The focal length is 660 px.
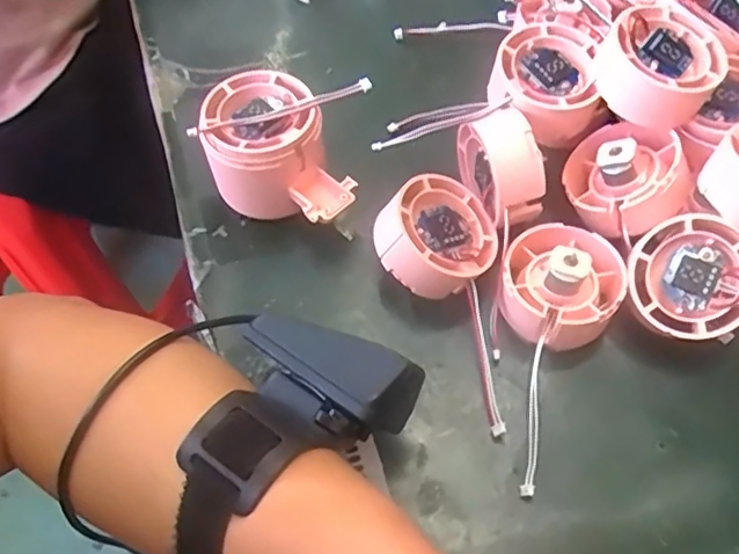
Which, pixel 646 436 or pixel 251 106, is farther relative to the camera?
pixel 251 106

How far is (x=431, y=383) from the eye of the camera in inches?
11.90

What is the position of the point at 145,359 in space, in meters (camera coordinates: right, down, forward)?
(-0.083, 0.031, 0.246)

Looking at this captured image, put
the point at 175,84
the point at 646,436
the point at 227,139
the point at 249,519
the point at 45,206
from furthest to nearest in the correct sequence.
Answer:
the point at 45,206 → the point at 175,84 → the point at 227,139 → the point at 646,436 → the point at 249,519

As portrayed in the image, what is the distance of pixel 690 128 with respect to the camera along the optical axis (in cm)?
31.6

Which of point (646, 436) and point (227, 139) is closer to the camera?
point (646, 436)

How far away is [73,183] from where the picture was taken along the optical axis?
28.41 inches

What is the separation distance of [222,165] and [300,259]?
60mm

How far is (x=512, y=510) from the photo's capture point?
0.885 ft

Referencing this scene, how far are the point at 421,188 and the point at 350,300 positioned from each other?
0.065 metres

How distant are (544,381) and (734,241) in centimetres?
10.0

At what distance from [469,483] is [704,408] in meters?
0.110

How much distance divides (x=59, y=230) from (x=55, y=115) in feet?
0.519

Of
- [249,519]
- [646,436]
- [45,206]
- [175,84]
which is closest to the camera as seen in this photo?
[249,519]

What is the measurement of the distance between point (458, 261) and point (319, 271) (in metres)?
0.076

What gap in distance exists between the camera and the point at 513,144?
305 millimetres

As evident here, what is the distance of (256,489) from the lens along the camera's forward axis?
21.3 centimetres

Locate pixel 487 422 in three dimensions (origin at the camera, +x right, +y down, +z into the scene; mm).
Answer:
(52, 64, 288)

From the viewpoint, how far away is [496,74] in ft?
1.077

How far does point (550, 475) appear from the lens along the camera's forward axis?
0.900ft

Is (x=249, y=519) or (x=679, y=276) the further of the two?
(x=679, y=276)

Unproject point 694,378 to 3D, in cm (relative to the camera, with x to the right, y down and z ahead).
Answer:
(14.8, 4.6, 29.8)

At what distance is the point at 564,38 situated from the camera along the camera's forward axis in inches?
13.23
